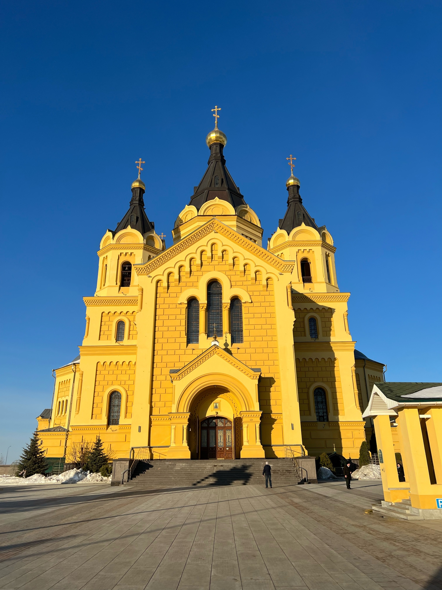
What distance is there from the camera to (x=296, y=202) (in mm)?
35406

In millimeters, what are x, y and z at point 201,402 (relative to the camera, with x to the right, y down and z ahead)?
(-1007, 5628, 22094)

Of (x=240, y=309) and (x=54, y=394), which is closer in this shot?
(x=240, y=309)

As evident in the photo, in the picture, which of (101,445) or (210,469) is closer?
(210,469)

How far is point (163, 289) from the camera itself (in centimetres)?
2375

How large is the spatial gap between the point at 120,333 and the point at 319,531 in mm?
23327

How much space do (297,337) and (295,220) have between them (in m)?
9.77

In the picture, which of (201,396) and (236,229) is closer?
(201,396)

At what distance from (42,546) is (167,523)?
272cm

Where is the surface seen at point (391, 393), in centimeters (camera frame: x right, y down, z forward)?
(425, 245, 1049)

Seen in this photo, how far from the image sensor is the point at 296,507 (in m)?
11.2

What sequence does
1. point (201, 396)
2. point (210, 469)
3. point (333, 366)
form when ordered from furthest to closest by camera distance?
point (333, 366)
point (201, 396)
point (210, 469)

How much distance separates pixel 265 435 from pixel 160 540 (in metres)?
14.1

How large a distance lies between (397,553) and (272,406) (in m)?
15.0

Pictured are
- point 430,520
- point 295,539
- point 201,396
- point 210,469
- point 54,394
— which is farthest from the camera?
point 54,394

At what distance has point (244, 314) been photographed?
23.1 metres

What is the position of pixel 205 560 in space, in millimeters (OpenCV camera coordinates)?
(-219, 3788, 6023)

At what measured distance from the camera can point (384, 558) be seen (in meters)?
6.10

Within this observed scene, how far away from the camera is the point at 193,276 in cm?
2405

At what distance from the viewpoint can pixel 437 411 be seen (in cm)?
952

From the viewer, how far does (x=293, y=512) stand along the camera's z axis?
10383mm

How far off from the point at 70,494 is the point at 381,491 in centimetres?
1149

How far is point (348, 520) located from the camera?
9164 millimetres
